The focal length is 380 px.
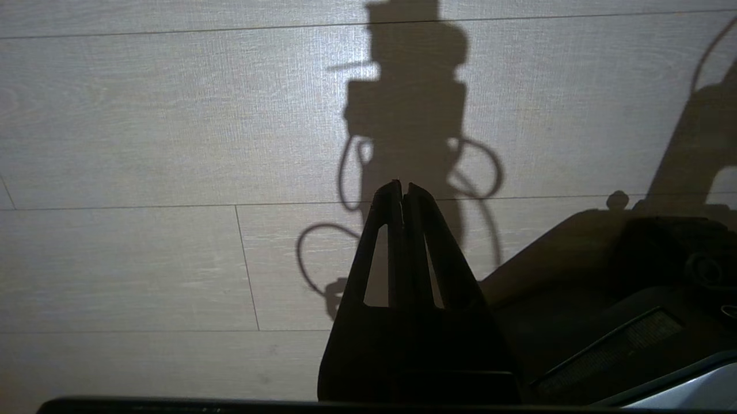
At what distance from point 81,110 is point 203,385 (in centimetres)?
43.1

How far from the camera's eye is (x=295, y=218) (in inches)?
18.71

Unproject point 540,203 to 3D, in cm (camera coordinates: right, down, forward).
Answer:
(21.2, -0.9, 46.3)

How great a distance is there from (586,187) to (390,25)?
0.300m

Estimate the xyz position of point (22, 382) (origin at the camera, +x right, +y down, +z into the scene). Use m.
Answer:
(-0.554, 0.274, 0.600)

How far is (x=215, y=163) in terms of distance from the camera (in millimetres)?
449

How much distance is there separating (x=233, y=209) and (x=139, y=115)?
149 millimetres

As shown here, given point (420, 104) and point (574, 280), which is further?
point (574, 280)

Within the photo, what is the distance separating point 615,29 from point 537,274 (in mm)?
299

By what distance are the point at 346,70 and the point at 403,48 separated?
65 millimetres

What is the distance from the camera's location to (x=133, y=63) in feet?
1.337

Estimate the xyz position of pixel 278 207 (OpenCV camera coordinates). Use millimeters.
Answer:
(-113, -5, 470)

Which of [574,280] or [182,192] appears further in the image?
[574,280]

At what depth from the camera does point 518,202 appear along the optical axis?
18.22 inches

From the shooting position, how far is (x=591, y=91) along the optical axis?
410 millimetres

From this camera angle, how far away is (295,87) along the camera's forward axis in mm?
414

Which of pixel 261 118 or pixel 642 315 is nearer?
pixel 642 315

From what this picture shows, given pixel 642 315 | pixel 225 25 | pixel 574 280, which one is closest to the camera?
pixel 642 315

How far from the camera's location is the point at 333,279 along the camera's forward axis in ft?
1.676

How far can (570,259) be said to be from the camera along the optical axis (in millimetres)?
492

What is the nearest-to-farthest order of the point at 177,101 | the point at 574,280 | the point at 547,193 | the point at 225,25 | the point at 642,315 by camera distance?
the point at 642,315 < the point at 225,25 < the point at 177,101 < the point at 547,193 < the point at 574,280

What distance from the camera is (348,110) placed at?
423 mm

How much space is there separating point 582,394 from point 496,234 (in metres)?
0.226
